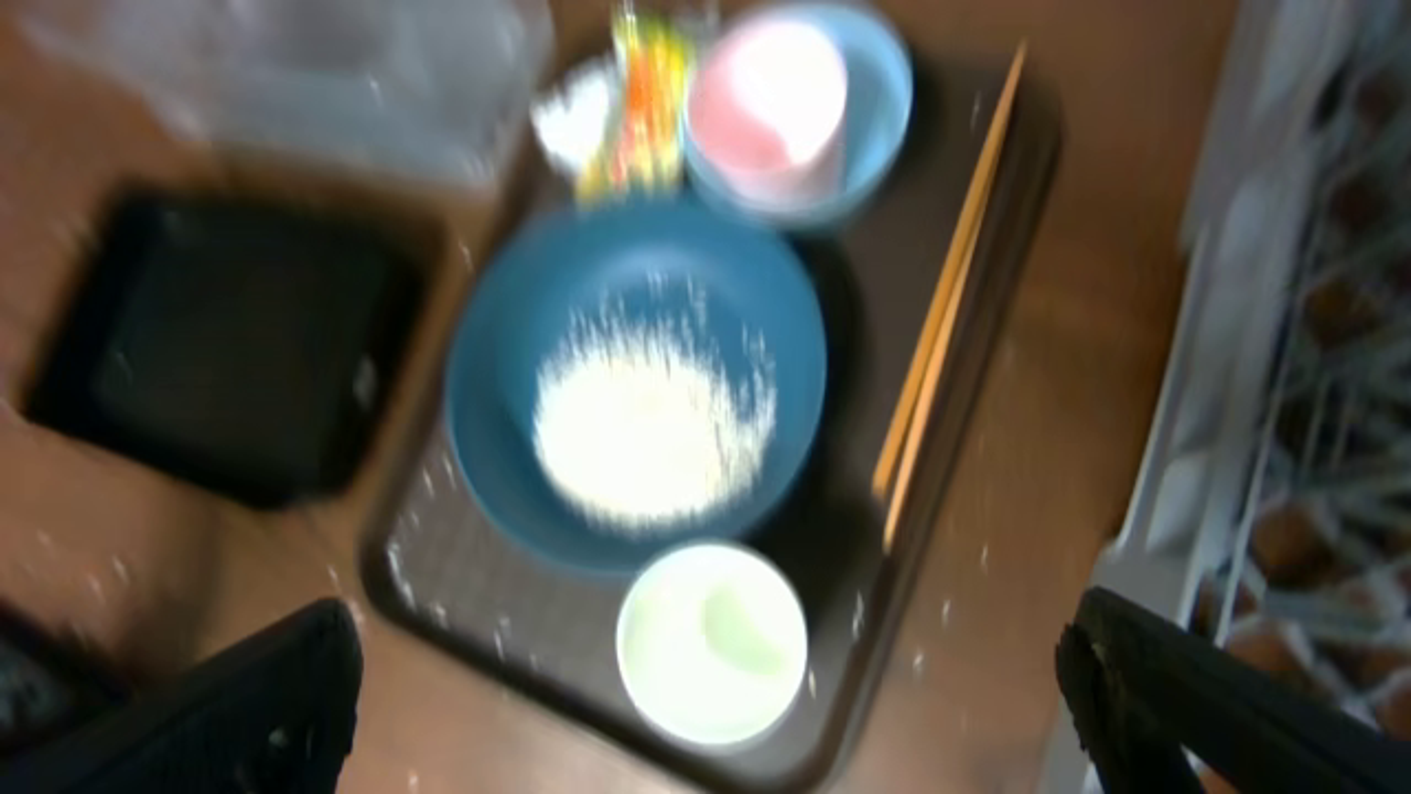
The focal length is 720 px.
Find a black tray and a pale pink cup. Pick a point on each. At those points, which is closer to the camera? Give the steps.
Black tray: at (512, 614), depth: about 40.0 cm
Pale pink cup: at (766, 102), depth: about 33.7 cm
Comparison: 33.7 < 40.0
Closer: pale pink cup
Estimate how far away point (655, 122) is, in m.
0.407
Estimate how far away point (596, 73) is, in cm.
42.9
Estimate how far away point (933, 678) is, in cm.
33.8
